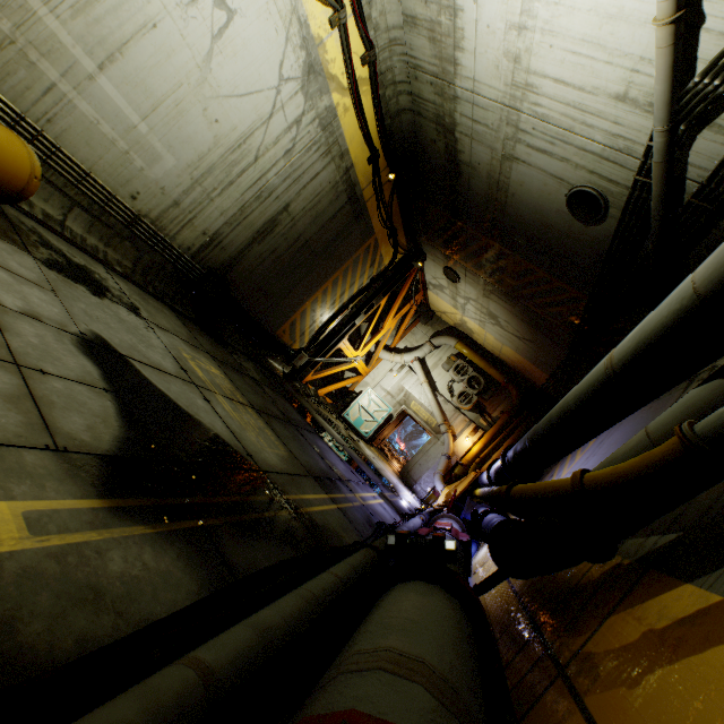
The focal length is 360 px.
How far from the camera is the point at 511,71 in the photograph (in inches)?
245

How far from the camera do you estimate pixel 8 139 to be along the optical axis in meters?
3.61

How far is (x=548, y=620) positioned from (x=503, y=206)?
8473 millimetres

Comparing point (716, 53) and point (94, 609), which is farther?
point (716, 53)

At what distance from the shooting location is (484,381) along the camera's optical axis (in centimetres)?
1706

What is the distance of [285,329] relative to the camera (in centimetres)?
1133

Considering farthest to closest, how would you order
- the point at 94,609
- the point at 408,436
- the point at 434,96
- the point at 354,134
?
the point at 408,436
the point at 354,134
the point at 434,96
the point at 94,609

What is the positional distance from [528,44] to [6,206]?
25.4ft

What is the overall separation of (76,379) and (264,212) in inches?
254

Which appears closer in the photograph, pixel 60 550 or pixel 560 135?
pixel 60 550

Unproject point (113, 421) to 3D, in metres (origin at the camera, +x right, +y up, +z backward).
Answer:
(-1.77, -0.42, -2.58)

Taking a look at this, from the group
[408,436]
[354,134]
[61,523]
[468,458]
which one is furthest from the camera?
[408,436]

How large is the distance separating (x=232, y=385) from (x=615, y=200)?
300 inches

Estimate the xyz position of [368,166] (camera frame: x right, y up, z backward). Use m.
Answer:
(0.16, 5.06, -9.39)

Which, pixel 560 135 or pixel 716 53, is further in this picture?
pixel 560 135

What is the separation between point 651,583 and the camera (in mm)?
2668

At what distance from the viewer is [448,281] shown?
47.7ft

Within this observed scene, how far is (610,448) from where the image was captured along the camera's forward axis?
648 cm

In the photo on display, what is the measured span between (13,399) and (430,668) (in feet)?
8.13

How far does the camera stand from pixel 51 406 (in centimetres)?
220

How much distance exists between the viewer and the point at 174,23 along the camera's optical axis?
16.7 feet

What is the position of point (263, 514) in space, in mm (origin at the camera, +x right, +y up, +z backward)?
(-880, -1352, -3217)

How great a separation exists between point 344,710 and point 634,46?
734 centimetres
